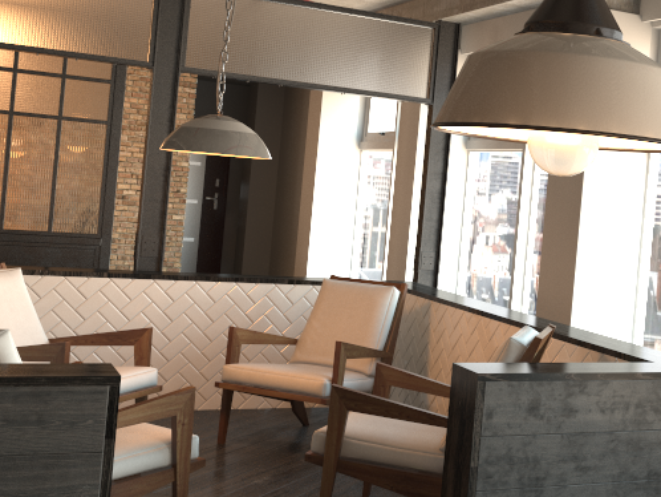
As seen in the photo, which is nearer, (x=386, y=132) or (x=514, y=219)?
(x=514, y=219)

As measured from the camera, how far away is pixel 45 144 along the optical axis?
8671mm

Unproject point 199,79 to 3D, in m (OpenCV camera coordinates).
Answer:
(-1.61, -2.20, 15.08)

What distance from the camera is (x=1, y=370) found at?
3.68m

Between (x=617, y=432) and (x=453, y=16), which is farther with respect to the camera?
(x=453, y=16)

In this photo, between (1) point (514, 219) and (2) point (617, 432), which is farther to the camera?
(1) point (514, 219)

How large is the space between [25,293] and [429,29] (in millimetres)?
3554

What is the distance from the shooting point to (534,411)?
13.5ft

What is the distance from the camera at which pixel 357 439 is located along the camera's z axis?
4749 millimetres

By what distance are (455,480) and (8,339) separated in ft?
5.26

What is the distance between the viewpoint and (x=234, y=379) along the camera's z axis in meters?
6.27

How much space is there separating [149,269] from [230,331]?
1.66 m

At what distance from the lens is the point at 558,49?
1.35 meters

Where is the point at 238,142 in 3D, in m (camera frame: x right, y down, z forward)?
(-0.40, -0.49, 5.34)

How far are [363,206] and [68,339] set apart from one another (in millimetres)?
5928

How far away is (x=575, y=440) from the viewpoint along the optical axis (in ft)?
13.7

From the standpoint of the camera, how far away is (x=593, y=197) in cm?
658

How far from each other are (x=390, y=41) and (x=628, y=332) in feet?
9.52

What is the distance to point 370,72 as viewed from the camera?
8.21 meters

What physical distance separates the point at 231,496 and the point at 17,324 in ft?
4.96

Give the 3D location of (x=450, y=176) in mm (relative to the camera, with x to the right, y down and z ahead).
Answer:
(1002, -605, 9302)

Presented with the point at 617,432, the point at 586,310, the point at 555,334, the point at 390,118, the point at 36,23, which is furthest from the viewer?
the point at 390,118

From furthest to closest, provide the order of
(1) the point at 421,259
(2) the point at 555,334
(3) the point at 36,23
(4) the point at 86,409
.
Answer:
(1) the point at 421,259 → (3) the point at 36,23 → (2) the point at 555,334 → (4) the point at 86,409
